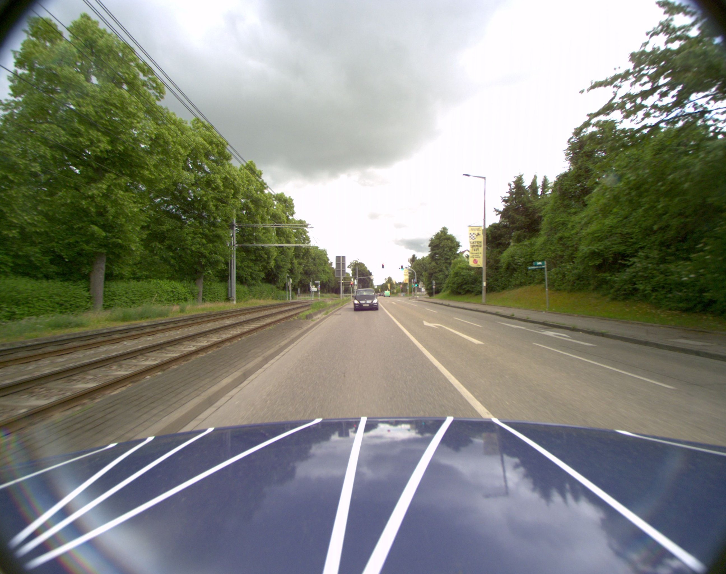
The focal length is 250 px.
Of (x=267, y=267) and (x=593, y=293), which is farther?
(x=267, y=267)

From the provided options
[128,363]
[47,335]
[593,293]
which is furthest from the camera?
[593,293]

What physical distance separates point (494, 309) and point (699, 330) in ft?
32.4

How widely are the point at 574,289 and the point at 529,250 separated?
6.70 m

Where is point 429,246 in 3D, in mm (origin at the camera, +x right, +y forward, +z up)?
(11922, 46448, 7870)

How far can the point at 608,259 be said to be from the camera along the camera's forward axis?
1234cm

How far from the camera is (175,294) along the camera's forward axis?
17781 millimetres

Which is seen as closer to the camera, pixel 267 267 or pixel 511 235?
pixel 511 235

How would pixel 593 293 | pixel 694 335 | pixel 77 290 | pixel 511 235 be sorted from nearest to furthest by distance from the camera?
1. pixel 694 335
2. pixel 77 290
3. pixel 593 293
4. pixel 511 235

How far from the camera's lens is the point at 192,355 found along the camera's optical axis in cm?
682

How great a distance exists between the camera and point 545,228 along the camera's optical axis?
1896 centimetres

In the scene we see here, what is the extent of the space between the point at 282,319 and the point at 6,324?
10.1 meters

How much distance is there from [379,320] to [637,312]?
1074 centimetres

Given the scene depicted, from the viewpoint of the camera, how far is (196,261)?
78.7 ft

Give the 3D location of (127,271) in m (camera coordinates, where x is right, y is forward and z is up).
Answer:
(-13.80, 14.85, 1.07)

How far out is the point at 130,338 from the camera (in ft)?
31.6

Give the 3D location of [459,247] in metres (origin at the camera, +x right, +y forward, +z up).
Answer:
(17.11, 46.00, 7.71)

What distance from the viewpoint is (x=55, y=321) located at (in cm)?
908

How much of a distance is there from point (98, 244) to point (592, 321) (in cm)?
2277

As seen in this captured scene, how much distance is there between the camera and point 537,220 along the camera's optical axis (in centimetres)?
2337

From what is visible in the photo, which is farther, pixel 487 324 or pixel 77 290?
pixel 77 290

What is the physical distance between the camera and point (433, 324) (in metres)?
11.0

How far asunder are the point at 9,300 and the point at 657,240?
25.5 meters
